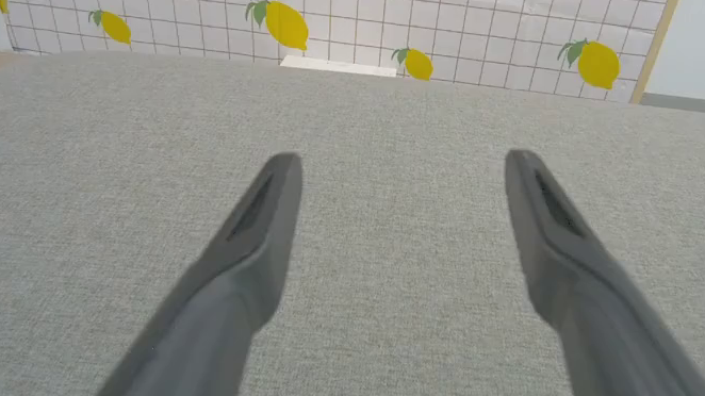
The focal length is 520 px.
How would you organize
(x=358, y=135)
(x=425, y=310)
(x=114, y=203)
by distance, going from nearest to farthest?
1. (x=425, y=310)
2. (x=114, y=203)
3. (x=358, y=135)

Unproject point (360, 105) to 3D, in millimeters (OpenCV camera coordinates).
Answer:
(6, -75, 410)

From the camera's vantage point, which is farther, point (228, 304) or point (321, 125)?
point (321, 125)

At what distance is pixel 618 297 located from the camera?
0.071 metres

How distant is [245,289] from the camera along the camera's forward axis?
0.081m

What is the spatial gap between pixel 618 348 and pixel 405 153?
0.291m

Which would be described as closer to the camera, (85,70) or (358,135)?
(358,135)

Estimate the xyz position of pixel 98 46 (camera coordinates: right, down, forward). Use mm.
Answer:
(-512, -307, 1035)

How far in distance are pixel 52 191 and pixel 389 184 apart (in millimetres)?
199

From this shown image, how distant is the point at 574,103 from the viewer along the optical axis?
0.441m

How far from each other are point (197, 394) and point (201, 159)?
0.288m

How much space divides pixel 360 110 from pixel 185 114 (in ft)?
0.428

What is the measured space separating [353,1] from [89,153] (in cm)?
67.4

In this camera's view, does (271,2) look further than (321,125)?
Yes

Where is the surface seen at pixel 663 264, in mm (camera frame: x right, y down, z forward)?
(172, 37, 281)

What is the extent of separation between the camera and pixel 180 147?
1.144 ft

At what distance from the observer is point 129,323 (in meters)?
0.246

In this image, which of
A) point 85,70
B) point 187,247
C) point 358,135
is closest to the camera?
point 187,247

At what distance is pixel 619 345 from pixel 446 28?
0.921 metres

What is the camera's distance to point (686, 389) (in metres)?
0.059

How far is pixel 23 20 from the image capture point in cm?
101.9

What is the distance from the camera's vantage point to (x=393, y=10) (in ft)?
2.973

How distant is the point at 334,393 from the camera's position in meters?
0.224
